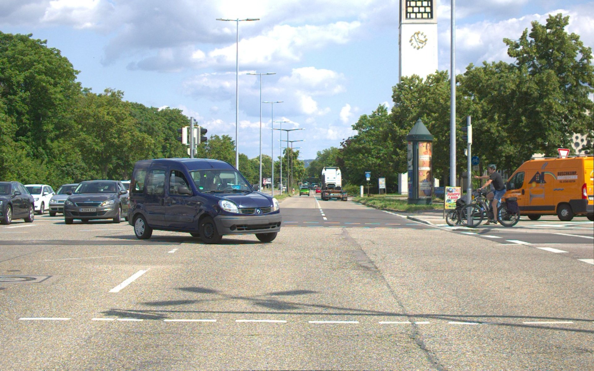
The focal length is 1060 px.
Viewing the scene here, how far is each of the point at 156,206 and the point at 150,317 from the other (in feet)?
41.2

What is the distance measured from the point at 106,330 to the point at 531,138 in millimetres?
48071

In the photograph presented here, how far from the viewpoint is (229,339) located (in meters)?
9.48

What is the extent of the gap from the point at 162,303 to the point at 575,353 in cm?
479

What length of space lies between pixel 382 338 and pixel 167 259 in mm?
8087

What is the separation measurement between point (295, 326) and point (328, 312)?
1.01m

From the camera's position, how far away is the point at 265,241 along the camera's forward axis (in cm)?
2231

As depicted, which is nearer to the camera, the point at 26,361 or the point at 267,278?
the point at 26,361

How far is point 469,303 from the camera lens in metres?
12.0

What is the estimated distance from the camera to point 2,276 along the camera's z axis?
1441 cm

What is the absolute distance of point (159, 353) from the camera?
867 centimetres

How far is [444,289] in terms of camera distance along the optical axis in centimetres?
1335

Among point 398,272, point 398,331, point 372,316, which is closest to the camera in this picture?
point 398,331

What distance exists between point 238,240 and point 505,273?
8.32 meters

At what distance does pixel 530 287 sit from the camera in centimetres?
1348

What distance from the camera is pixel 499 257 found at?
17.9 m

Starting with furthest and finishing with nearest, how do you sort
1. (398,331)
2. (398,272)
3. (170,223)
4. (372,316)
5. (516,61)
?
1. (516,61)
2. (170,223)
3. (398,272)
4. (372,316)
5. (398,331)

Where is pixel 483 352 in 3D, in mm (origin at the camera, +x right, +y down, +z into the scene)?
(1599, 1443, 8999)

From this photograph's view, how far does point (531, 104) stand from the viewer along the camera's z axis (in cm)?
5540

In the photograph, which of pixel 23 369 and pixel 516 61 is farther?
pixel 516 61

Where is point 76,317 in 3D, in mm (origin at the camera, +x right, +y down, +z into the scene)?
(-2182, 1352, 10596)

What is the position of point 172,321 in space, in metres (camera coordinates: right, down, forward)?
(-1.21, 1.36, 10.43)

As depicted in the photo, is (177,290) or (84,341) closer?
(84,341)
